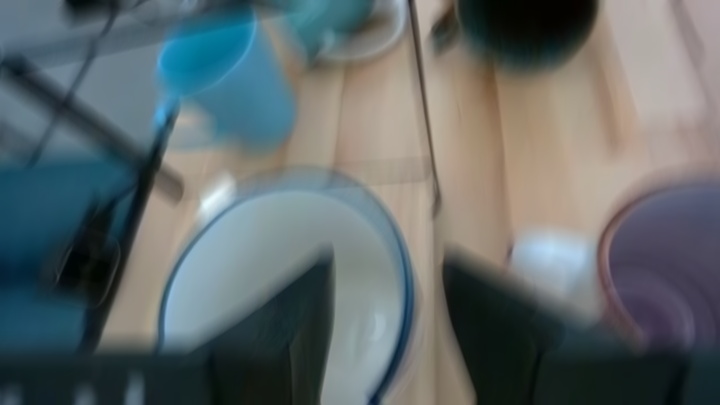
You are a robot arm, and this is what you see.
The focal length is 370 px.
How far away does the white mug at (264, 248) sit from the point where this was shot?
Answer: About 147 millimeters
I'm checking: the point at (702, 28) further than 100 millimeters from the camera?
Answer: Yes
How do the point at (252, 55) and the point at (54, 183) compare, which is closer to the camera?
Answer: The point at (252, 55)
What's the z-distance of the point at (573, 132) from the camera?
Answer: About 271 millimeters
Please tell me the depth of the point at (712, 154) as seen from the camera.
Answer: About 238 millimeters
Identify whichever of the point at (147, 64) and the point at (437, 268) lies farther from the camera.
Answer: The point at (147, 64)
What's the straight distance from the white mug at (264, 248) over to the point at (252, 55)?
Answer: About 187 millimeters
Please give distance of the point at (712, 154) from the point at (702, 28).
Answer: About 116 millimeters
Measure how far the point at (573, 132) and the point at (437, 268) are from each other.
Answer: About 146 millimeters
